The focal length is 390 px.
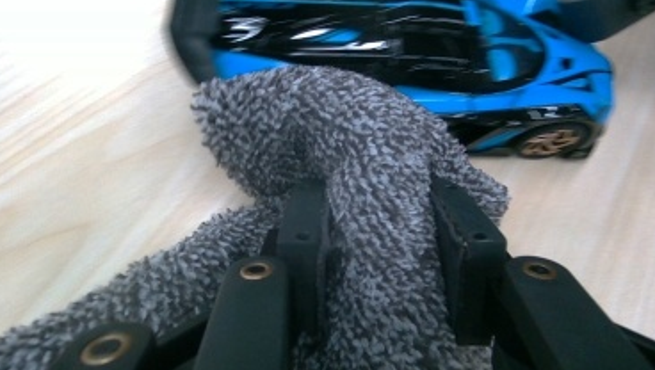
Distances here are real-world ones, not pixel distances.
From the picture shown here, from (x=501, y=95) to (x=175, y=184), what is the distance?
10.6 cm

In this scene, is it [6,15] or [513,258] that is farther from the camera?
[6,15]

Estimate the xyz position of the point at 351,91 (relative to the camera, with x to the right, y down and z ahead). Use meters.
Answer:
(0.005, -0.021, 0.085)

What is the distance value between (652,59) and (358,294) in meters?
0.185

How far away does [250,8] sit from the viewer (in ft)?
0.398

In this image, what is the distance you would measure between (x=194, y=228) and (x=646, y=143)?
0.552ft

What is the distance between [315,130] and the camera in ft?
0.271

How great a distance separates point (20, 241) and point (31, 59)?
2.74 inches

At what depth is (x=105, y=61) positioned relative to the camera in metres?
0.142

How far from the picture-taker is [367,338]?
0.064 metres

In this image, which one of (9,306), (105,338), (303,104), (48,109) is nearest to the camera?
(105,338)

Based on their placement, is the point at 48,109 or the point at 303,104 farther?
the point at 48,109

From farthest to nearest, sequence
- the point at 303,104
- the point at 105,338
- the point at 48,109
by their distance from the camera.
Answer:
the point at 48,109 > the point at 303,104 > the point at 105,338

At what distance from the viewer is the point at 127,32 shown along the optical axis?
14.9cm

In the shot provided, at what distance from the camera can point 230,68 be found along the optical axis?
113 mm

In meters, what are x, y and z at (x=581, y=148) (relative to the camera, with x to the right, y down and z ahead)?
(0.089, -0.013, 0.133)

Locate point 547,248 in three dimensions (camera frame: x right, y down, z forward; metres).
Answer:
(0.071, 0.020, 0.123)

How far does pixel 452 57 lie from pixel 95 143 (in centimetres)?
11.7

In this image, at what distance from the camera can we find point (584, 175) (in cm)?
13.6

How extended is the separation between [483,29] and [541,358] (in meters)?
0.113

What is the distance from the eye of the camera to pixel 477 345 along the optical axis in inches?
2.62

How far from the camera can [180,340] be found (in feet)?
0.199
